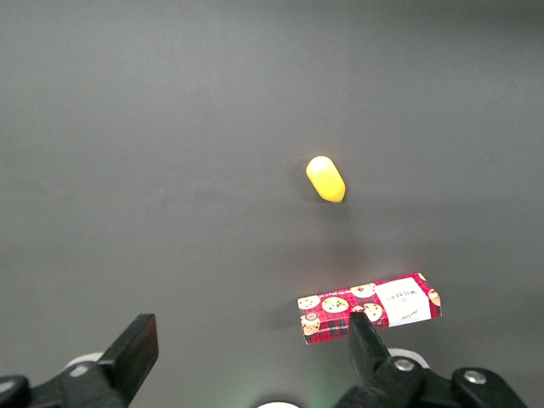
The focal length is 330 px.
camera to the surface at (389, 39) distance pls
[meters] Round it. 0.53 meters
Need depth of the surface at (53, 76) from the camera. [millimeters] 540 millimeters
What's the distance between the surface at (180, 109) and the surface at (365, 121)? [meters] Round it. 0.31 meters
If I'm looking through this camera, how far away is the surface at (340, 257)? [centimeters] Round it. 61 centimeters
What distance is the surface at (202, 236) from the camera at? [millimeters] 603 millimeters
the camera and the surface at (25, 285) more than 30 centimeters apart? Yes
